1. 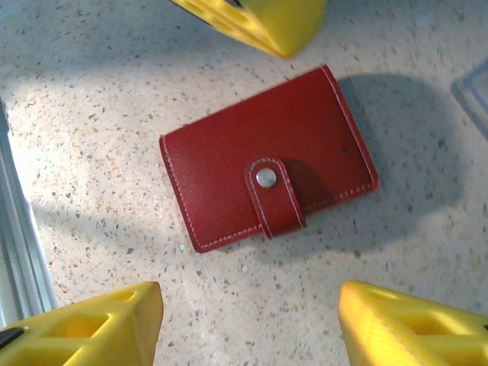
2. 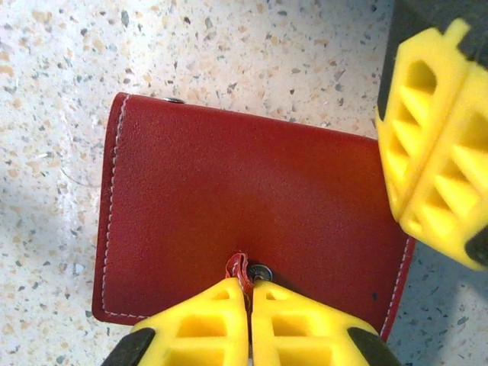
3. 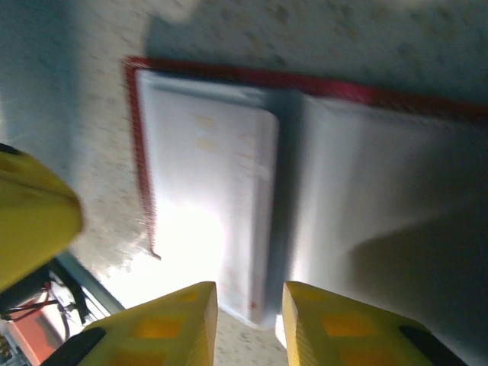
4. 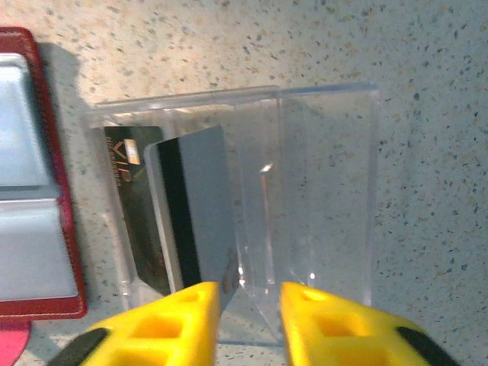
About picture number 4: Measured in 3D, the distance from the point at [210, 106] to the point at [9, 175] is 10.6 cm.
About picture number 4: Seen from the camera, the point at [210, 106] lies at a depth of 15.0 cm.
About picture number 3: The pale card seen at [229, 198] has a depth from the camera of 10.1 cm.
